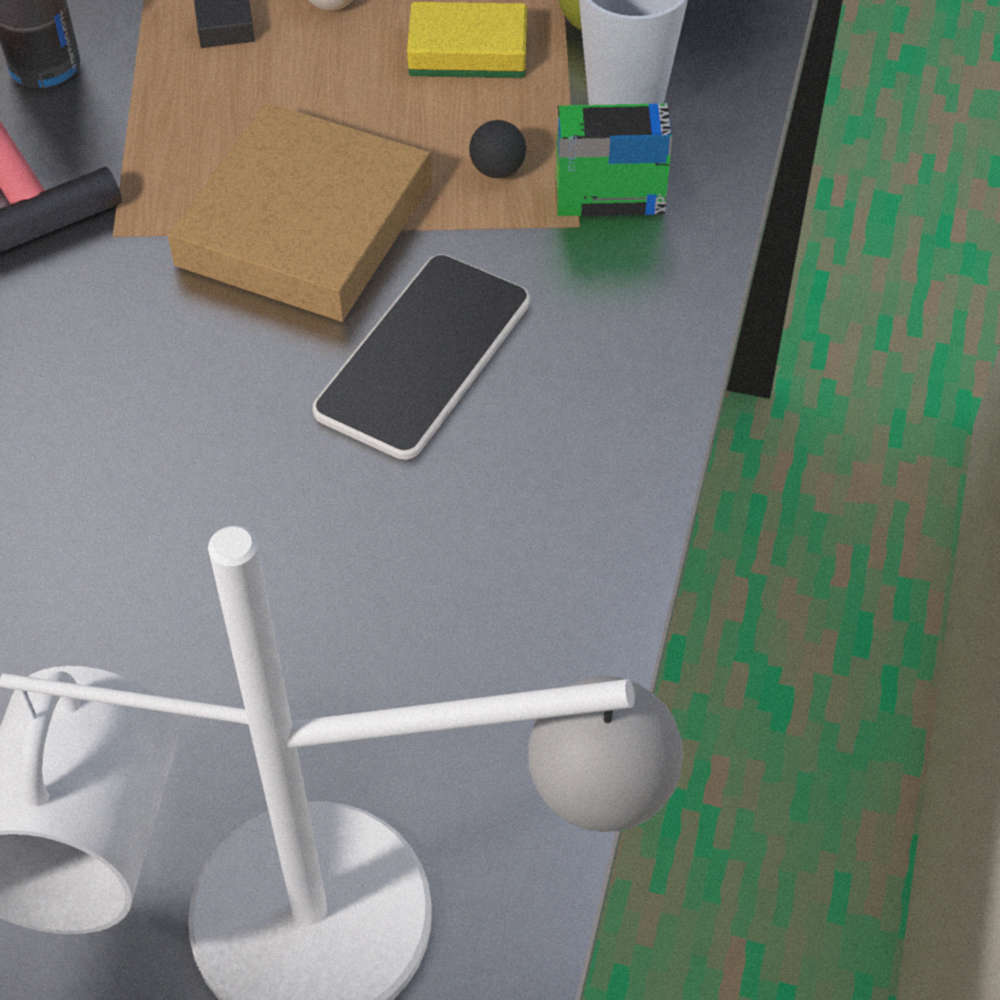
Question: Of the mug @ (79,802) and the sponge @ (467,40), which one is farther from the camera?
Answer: the sponge

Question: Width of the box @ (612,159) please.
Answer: about 0.07 meters

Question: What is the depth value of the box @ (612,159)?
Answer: about 1.24 meters

